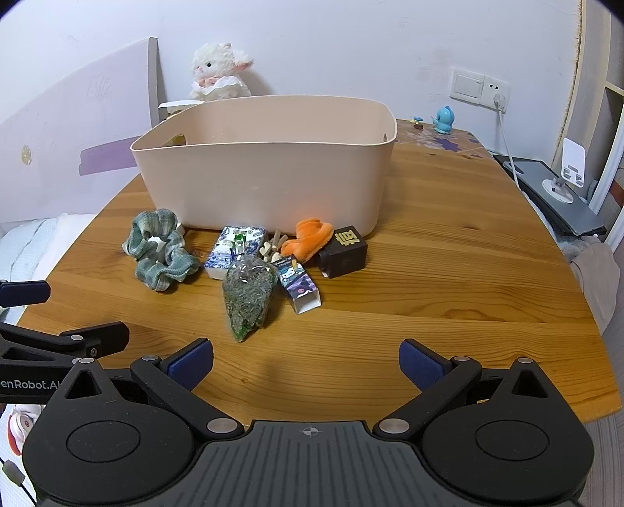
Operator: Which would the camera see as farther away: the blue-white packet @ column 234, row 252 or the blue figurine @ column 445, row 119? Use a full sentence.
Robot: Between the blue-white packet @ column 234, row 252 and the blue figurine @ column 445, row 119, the more distant from the lens is the blue figurine.
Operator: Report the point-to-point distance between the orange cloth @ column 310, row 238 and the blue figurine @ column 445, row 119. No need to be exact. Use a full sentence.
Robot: The 3D distance between the orange cloth @ column 310, row 238 and the blue figurine @ column 445, row 119 comes to 0.56 meters.
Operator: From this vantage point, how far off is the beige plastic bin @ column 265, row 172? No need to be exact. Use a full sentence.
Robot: The beige plastic bin @ column 265, row 172 lies at roughly 0.25 meters from the camera.
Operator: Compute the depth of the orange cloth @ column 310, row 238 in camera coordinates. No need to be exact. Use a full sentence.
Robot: Judging by eye, the orange cloth @ column 310, row 238 is 0.26 meters from the camera.
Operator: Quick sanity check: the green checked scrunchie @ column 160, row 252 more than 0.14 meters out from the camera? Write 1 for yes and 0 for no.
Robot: 1
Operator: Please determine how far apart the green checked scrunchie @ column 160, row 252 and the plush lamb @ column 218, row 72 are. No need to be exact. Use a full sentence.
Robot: The green checked scrunchie @ column 160, row 252 and the plush lamb @ column 218, row 72 sit about 0.51 meters from each other.
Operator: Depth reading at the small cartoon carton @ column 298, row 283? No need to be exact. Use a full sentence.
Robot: Relative to the camera, the small cartoon carton @ column 298, row 283 sits at a depth of 0.25 meters.
